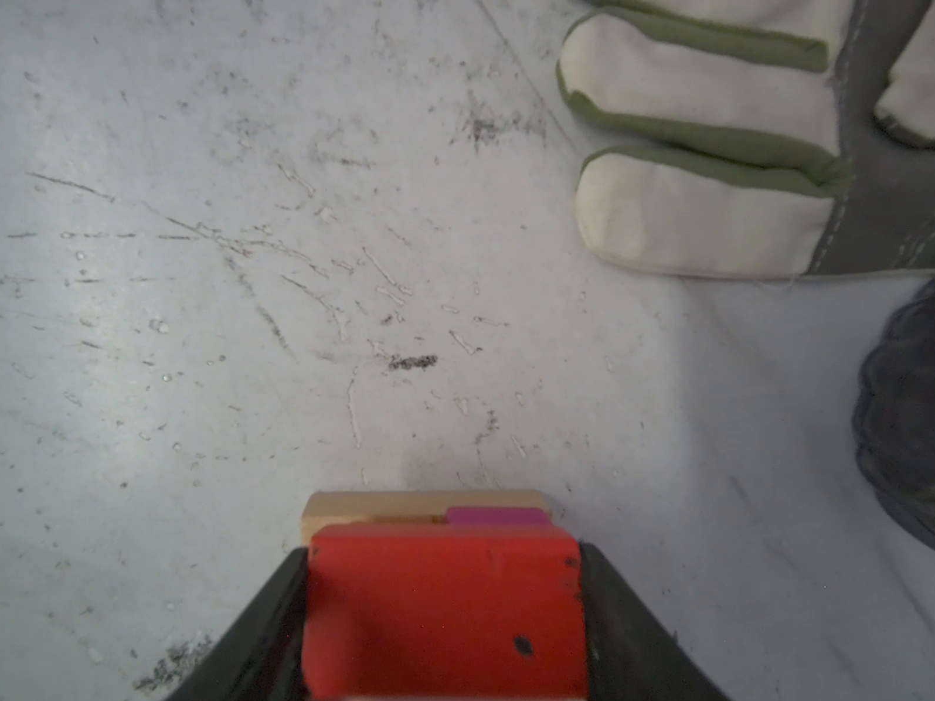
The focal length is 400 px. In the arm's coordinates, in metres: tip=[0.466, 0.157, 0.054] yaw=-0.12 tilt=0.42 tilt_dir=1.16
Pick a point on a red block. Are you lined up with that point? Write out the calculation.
Red block: at (444, 608)
Spot straight below the gripper: (434, 565)
Error right in the picture: about 0.000 m
Error up in the picture: about -0.003 m
Picture right, in the arm's axes = (cos(yaw), sin(yaw)) = (cos(-0.12), sin(-0.12)) = (0.993, -0.120)
Picture up, in the arm's axes = (-sin(yaw), cos(yaw)) = (0.120, 0.993)
Move = error right * picture right + error up * picture up = 0.000 * (0.993, -0.120) + (-0.003) * (0.120, 0.993) = (0.000, -0.003) m
New position = tip + move = (0.466, 0.157) + (0.000, -0.003) = (0.466, 0.154) m
Distance to move = sqrt(0.000^2 + (-0.003)^2) = 0.003 m
Lined up (within 0.02 m)? 0.003 < 0.02, so yes
